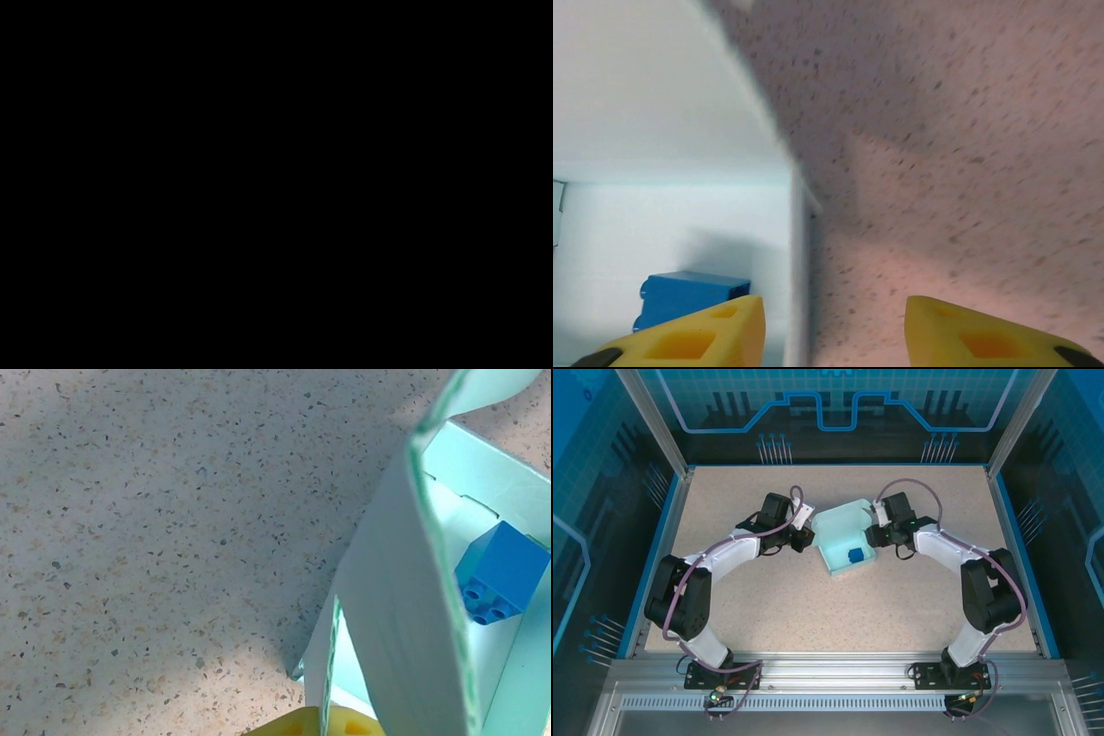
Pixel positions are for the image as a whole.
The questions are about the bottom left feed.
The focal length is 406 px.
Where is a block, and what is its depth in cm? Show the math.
Position in the image: (500, 574)
Edges: (471, 616), (524, 535)
Span in pixels = √((524 - 471)² + (616 - 535)²) = 97 px
Real span ≈ 5.0 cm
Depth = focal length · real span / span in pixels = 406 · 5.0 / 97 = 20.9 cm
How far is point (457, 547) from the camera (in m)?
0.23
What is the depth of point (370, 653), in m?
0.07
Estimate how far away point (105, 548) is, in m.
0.20
